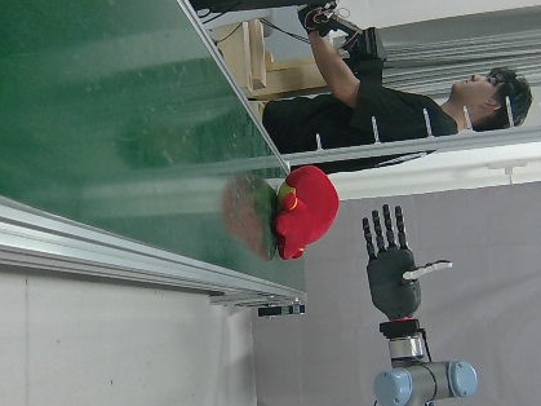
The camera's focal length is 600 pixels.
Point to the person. (393, 109)
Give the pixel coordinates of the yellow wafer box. No yellow wafer box in this image
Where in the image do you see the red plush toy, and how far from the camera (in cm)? (302, 207), 109.4 centimeters
